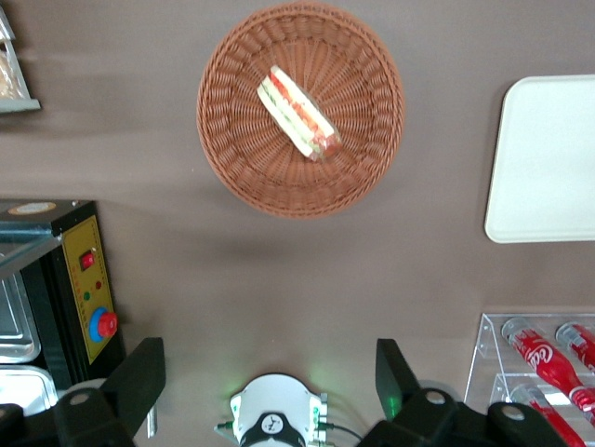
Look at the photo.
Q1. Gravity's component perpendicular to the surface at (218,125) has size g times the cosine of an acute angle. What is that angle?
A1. Approximately 58 deg.

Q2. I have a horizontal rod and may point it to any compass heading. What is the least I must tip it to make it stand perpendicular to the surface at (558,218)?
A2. Approximately 90 deg.

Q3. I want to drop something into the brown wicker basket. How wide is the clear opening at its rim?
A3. Approximately 273 millimeters.

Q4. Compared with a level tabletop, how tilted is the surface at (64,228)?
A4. Approximately 87 deg.

